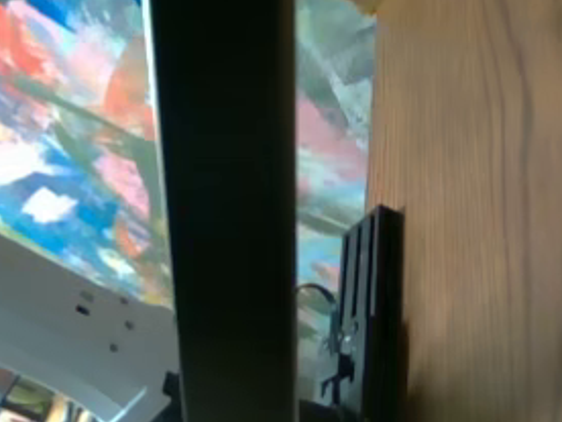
I'm trying to figure out if the surface at 155,339 or the surface at 418,15 is closer to the camera. Which?
A) the surface at 418,15
B) the surface at 155,339
B
Which one is less deep in the scene, the surface at 21,363 or the surface at 469,280?
A) the surface at 469,280
B) the surface at 21,363
B
Estimate depth: the surface at 149,329.
A) 0.548 m
B) 0.778 m
C) 0.386 m
D) 1.103 m
C
Distance from camera: which is greater, the surface at 538,17 or the surface at 149,168?
A) the surface at 538,17
B) the surface at 149,168
B
What is the Euclidean distance between the surface at 149,168 and the surface at 149,329?
A) 0.106 m
B) 0.421 m
C) 0.211 m
D) 0.840 m
D
